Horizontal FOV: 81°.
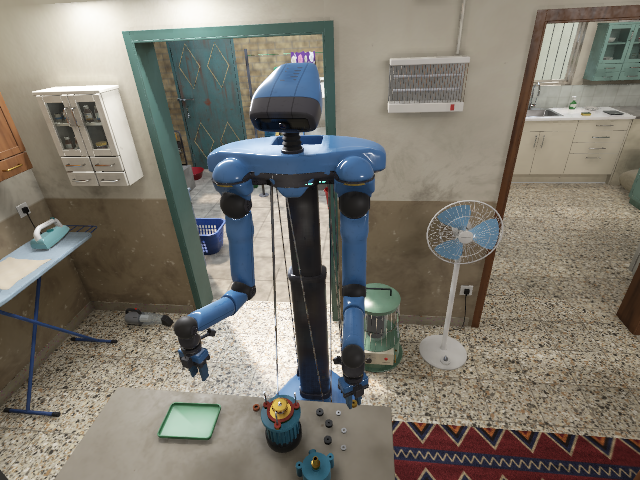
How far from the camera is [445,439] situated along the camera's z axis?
2119 mm

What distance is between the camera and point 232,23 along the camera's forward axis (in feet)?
6.671

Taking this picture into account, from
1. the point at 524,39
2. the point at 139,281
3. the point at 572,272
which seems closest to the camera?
the point at 524,39

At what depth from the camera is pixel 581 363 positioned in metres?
2.541

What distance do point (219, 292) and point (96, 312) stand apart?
40.85 inches

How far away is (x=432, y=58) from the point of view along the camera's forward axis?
1.928 metres

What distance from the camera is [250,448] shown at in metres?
1.307

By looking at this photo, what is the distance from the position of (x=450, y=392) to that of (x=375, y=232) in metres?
1.132

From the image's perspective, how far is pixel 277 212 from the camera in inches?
188.91

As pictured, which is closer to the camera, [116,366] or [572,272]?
[116,366]

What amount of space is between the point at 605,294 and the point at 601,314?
30.4 cm

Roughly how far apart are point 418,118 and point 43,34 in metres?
2.225

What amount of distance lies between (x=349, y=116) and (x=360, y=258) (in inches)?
45.12

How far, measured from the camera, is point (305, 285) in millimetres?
1706

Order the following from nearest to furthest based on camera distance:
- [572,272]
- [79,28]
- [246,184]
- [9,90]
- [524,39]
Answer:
[246,184] < [524,39] < [79,28] < [9,90] < [572,272]

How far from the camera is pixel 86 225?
275.5cm

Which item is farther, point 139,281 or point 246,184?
point 139,281

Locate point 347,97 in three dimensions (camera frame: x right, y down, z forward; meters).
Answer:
(0.158, -0.818, 2.155)

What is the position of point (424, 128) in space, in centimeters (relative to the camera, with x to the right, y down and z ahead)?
(61.0, -65.1, 219.2)

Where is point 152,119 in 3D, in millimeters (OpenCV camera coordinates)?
(-1046, -752, 2344)

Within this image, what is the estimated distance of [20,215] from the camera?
255.0 cm

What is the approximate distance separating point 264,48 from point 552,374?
16.707ft
